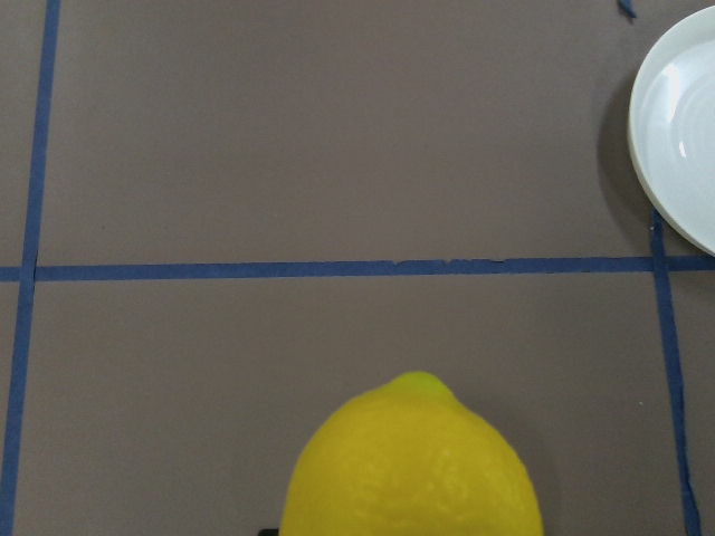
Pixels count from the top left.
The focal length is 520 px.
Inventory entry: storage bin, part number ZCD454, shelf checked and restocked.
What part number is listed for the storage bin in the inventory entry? ZCD454
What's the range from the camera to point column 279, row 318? 33.2 cm
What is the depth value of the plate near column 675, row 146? 33.9 cm
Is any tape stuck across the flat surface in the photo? Yes, strips of tape run across the surface.
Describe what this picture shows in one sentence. A yellow lemon-like object is at the bottom of the view above a greyish-brown surface marked with blue tape, with part of a white round dish at the right edge.
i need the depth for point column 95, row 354 33.0 cm
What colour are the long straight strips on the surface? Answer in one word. Blue
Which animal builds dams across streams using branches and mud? The beaver
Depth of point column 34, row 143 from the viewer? 35.5 cm
